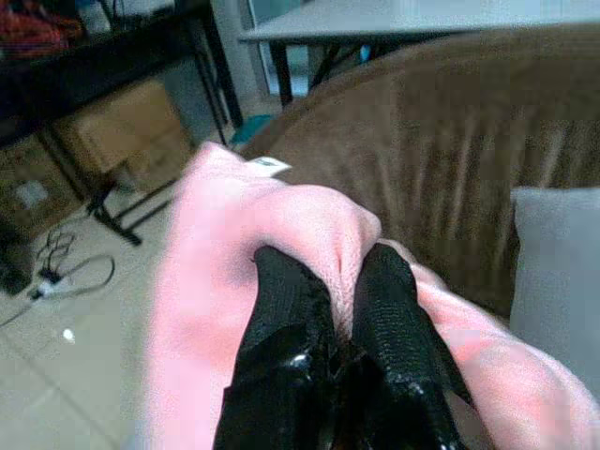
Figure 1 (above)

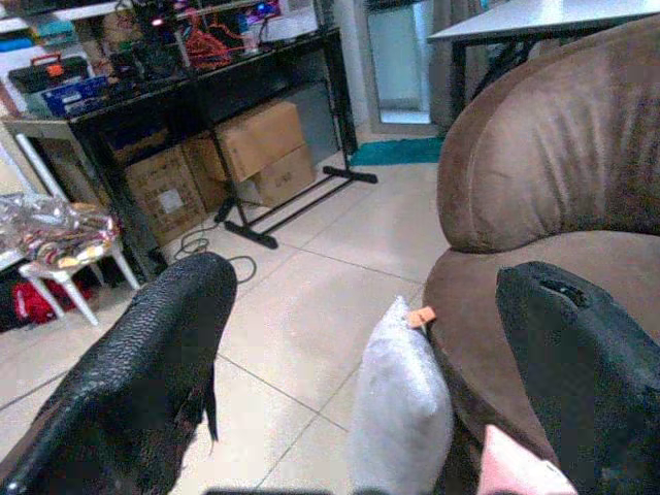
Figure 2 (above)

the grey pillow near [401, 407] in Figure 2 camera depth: 63 cm
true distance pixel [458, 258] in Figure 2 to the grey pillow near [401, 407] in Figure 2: 34 cm
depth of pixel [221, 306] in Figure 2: 10 cm
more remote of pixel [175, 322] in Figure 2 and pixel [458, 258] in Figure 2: pixel [458, 258] in Figure 2
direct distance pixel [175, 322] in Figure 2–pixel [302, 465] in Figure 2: 100 cm
